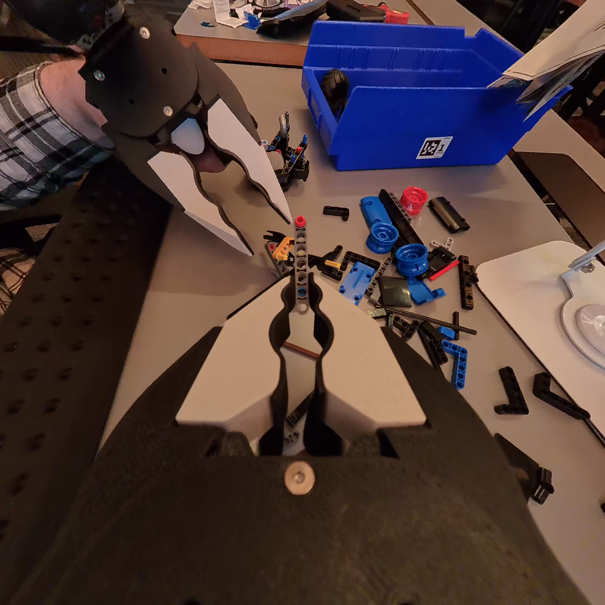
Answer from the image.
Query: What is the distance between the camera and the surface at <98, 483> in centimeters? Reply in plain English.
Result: Somewhere near 5.2 cm.
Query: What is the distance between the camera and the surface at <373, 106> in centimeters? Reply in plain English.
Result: Somewhere near 28.6 cm.
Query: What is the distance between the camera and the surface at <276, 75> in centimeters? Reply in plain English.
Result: Somewhere near 50.2 cm.
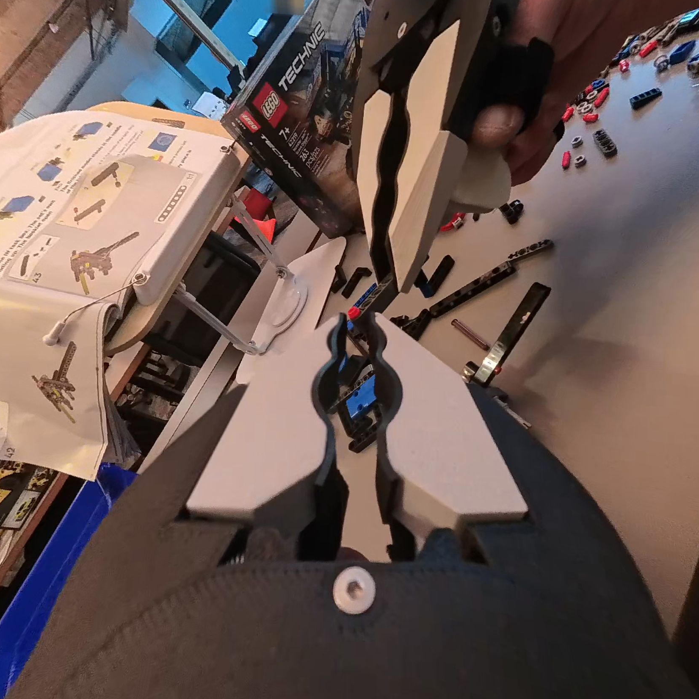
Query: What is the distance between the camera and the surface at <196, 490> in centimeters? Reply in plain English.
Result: Somewhere near 6.7 cm.
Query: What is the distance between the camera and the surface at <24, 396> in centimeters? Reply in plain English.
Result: Somewhere near 33.0 cm.
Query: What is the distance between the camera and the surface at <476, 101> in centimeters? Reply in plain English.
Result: Somewhere near 13.2 cm.
